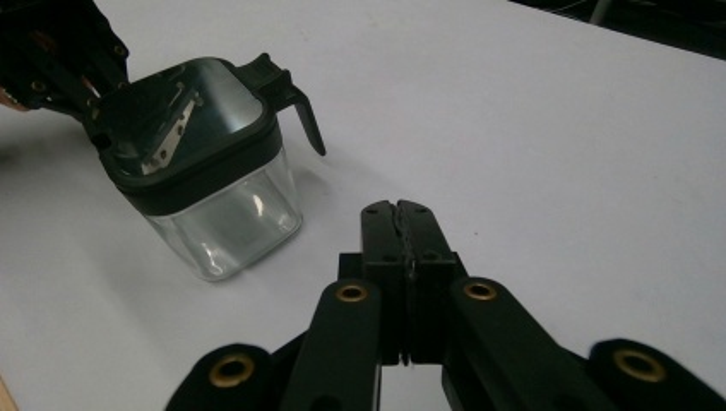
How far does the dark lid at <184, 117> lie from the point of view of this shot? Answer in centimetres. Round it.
That's 17 cm.

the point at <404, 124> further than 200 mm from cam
yes

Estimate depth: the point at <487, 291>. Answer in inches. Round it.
About 3 in from the camera.

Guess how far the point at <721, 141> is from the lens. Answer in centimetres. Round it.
Maybe 27 cm.

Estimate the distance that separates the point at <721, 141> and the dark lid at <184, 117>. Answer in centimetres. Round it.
It comes to 35 cm.

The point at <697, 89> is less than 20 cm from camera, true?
no

